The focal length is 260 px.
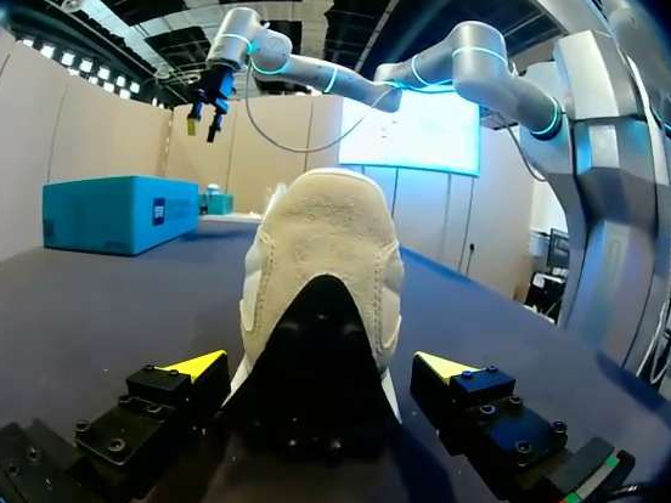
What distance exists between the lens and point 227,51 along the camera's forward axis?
0.423m

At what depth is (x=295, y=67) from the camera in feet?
1.885

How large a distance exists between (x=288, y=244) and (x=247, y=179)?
2438 mm

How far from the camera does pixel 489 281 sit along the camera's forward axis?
236.3 centimetres

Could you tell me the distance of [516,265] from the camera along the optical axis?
2.321m

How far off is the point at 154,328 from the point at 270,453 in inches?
5.83

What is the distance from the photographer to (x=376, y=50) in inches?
138.04

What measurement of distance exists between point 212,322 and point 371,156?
1.795 meters

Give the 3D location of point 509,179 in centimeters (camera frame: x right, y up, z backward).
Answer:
(182.2, 75.9, -215.4)

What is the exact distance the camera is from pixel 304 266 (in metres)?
0.084

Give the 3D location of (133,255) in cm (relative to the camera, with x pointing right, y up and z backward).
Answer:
(-34.9, -0.5, -34.4)

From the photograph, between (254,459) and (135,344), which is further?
(135,344)

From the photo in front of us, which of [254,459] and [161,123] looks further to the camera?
[161,123]

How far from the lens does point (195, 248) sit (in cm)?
45.7

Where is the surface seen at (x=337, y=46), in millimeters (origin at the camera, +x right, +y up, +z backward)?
(91, 3827, -3679)

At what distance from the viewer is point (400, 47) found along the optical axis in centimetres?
315.6

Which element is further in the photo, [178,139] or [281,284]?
[178,139]

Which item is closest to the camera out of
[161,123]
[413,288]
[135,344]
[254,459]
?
[254,459]

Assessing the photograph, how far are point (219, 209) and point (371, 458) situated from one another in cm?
195.3

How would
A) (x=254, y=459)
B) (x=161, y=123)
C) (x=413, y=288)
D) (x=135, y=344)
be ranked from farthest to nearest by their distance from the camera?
(x=161, y=123)
(x=413, y=288)
(x=135, y=344)
(x=254, y=459)

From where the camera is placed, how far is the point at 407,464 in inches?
3.45

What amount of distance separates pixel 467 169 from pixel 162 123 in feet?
9.803

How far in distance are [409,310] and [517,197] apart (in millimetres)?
2717
